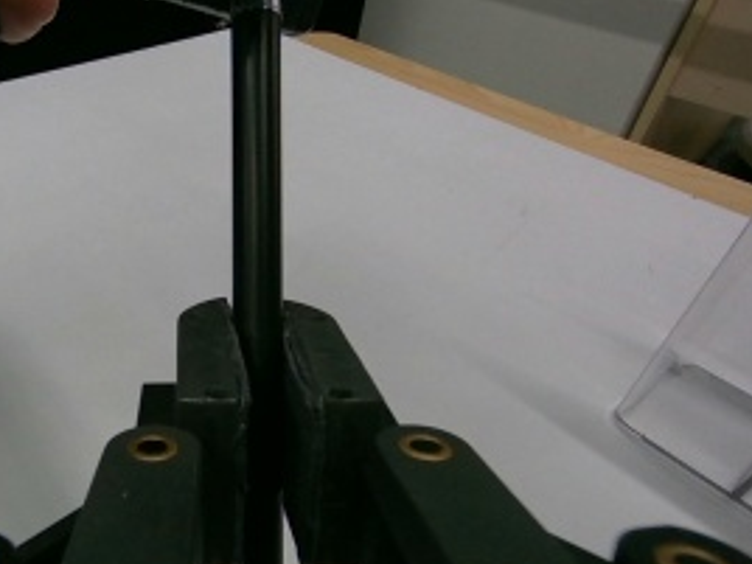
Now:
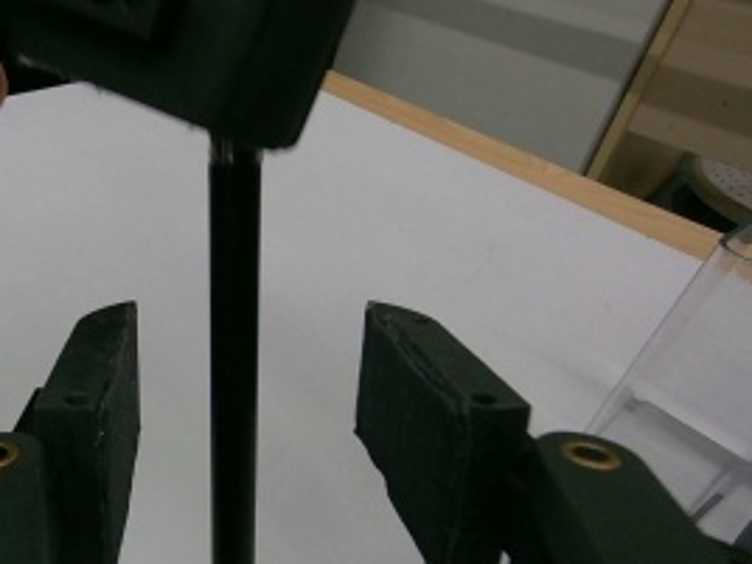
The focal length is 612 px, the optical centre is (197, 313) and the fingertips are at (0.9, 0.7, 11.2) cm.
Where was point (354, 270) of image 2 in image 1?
[382, 237]
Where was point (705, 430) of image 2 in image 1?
out of view
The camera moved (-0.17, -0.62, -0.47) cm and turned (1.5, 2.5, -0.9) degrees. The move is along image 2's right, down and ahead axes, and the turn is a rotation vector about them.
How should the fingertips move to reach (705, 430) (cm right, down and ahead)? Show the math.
Same point in image 1: out of view, so can't triangulate
Depth by eye ≈ 19.9 cm
Right of the camera ≈ 16.7 cm
Down from the camera ≈ 3.9 cm
Offset = (right, down, depth) - fingertips = (16.7, 3.9, 19.9) - (0.9, 0.7, 11.2) = (15.8, 3.2, 8.7) cm
Would the fingertips close on that exact spot? no
